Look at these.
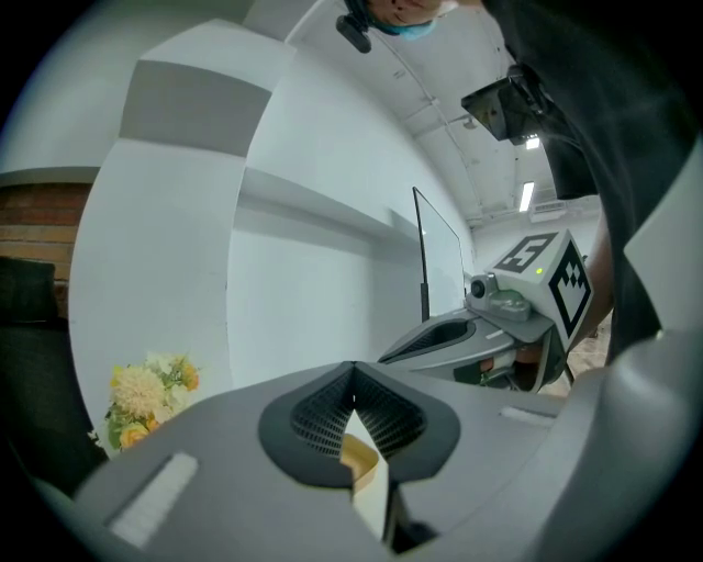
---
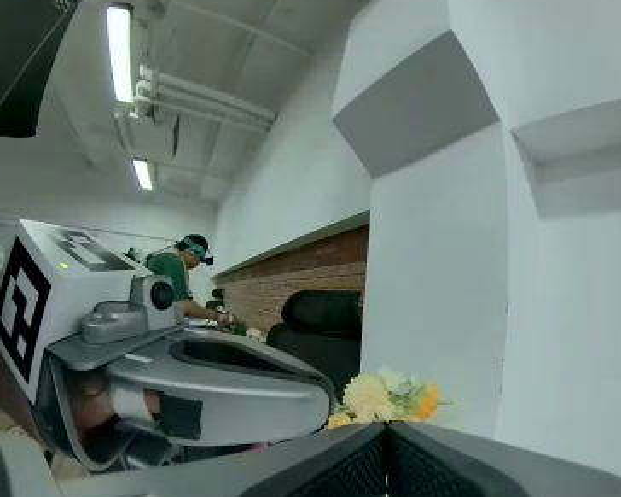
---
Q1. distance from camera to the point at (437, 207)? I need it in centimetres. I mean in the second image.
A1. Approximately 49.9 centimeters

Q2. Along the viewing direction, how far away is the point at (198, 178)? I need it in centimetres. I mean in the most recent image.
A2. Approximately 439.2 centimeters

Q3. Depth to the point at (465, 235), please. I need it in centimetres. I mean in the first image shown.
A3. Approximately 290.7 centimeters

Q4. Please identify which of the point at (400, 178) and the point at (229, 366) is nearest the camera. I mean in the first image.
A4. The point at (229, 366)

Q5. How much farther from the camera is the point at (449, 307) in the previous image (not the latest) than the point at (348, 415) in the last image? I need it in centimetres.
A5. 74.2 centimeters

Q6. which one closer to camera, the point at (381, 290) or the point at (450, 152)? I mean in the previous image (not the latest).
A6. The point at (381, 290)

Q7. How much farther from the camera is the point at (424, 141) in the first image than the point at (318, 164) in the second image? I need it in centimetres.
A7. 30.8 centimeters

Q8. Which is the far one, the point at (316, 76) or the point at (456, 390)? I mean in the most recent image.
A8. The point at (316, 76)

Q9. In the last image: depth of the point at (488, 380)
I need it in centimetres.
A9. Approximately 31.7 centimeters

